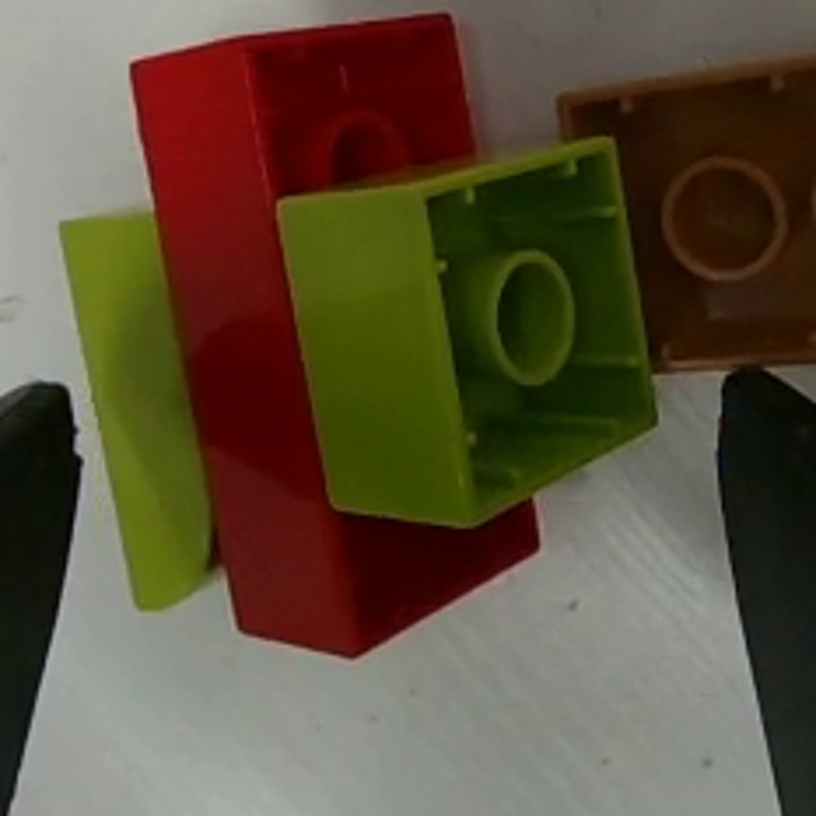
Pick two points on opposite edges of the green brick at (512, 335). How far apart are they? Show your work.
Actual size ≈ 3.4 cm
Edge pixels: (310, 374), (640, 311)
Size in pixels = √((640 - 310)² + (374 - 311)²) = 336 px
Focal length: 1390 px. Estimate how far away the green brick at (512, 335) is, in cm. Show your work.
Distance = focal length · actual size / size in pixels = 1390 · 3.4 / 336 = 14.1 cm
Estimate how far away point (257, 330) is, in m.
0.139
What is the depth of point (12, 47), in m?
0.196
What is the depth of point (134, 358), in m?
0.153
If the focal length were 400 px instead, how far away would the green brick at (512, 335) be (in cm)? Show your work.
Distance = focal length · actual size / size in pixels = 400 · 3.4 / 336 = 4.0 cm
